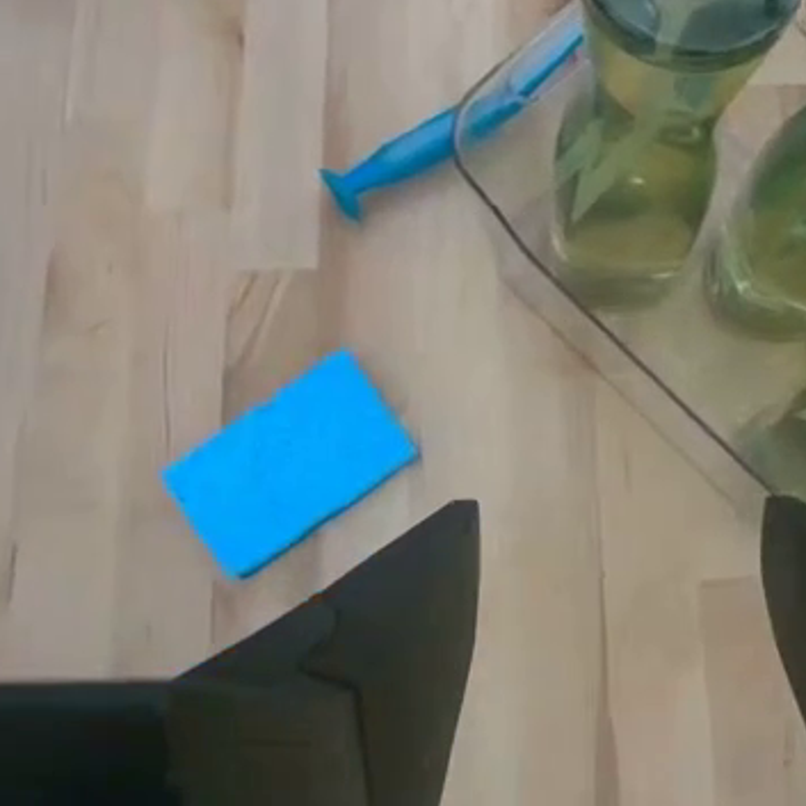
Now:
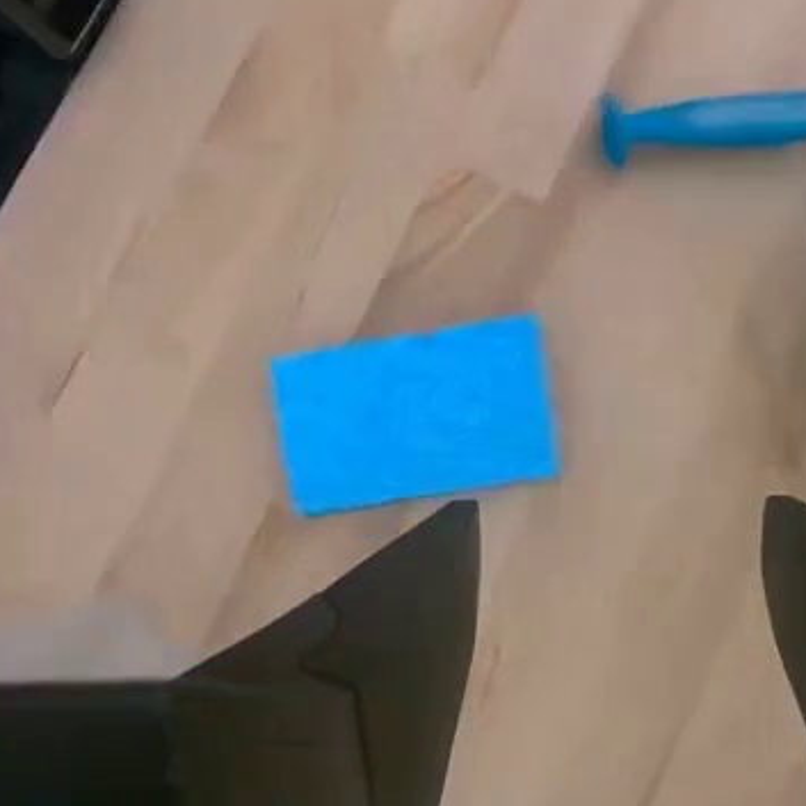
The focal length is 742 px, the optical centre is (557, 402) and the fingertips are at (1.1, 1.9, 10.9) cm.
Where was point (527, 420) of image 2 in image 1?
[371, 426]
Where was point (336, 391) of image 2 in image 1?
[223, 472]
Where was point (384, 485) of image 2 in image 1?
[290, 525]
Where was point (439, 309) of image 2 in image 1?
[274, 379]
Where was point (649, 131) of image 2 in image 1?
[364, 182]
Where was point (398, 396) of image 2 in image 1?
[268, 454]
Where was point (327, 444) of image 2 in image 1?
[231, 513]
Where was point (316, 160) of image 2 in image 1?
[135, 319]
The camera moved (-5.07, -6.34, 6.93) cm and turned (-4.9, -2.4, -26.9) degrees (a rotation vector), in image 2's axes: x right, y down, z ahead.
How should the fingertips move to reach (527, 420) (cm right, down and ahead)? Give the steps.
In image 1: (371, 426)
Lens distortion: small
With the camera's turn undone = (371, 426) rotated by (4.9, 2.4, 26.9) degrees = (425, 285)
Shift in y = 285 - 420 = -135 px
Pixels from centre = 285 - 402 = -117 px
Depth = (focal length · move down - pixels from centre · move ahead) / shift = (742 · (-6.34) - (-117) · 6.93) / (-135) = (-4704.28 - (-810.81)) / (-135) = -3893.47 / (-135) = 28.8 cm
Right of the camera = (x - centre x) · depth / focal length = (527 - 557) · 28.8 / 742 = -1.2 cm
Down from the camera = (y - centre y) · depth / focal length = (420 - 402) · 28.8 / 742 = 0.7 cm
Offset = (right, down, depth) - fingertips = (-1.2, 0.7, 28.8) - (1.1, 1.9, 10.9) = (-2.3, -1.2, 17.9) cm
Is that point where the fingertips would close? no
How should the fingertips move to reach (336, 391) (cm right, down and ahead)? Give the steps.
In image 1: (223, 472)
Lens distortion: small
With the camera's turn undone = (223, 472) rotated by (4.9, 2.4, 26.9) degrees = (276, 261)
Shift in y = 261 - 391 = -130 px
Pixels from centre = 261 - 402 = -141 px
Depth = (focal length · move down - pixels from centre · move ahead) / shift = (742 · (-6.34) - (-141) · 6.93) / (-130) = (-4704.28 - (-977.13)) / (-130) = -3727.15 / (-130) = 28.7 cm
Right of the camera = (x - centre x) · depth / focal length = (336 - 557) · 28.7 / 742 = -8.5 cm
Down from the camera = (y - centre y) · depth / focal length = (391 - 402) · 28.7 / 742 = -0.4 cm
Offset = (right, down, depth) - fingertips = (-8.5, -0.4, 28.7) - (1.1, 1.9, 10.9) = (-9.6, -2.3, 17.8) cm
Is that point where the fingertips would close? no
